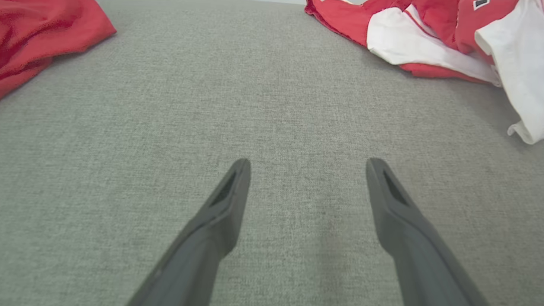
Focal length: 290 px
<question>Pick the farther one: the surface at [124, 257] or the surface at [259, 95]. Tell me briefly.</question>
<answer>The surface at [259, 95] is further away.</answer>
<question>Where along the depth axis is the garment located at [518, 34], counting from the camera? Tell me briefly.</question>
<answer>About 186 mm from the camera.</answer>
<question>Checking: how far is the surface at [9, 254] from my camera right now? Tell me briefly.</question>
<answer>Approximately 148 mm.</answer>
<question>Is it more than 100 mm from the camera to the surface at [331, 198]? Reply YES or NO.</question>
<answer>YES</answer>
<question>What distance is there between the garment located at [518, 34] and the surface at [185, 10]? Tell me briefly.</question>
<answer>My estimate is 330 mm.</answer>
